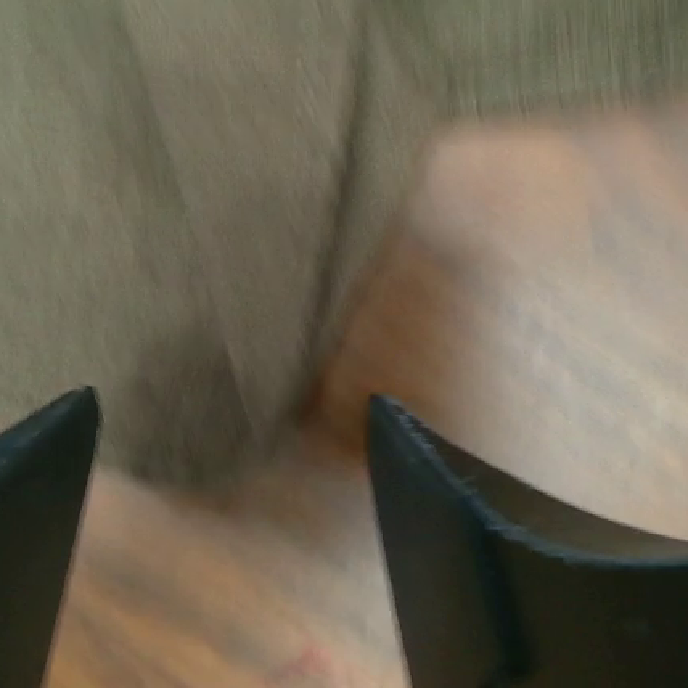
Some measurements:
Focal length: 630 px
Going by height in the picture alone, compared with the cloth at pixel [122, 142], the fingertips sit lower.
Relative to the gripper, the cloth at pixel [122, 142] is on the left.
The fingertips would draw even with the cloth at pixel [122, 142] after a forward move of 6.0 cm.
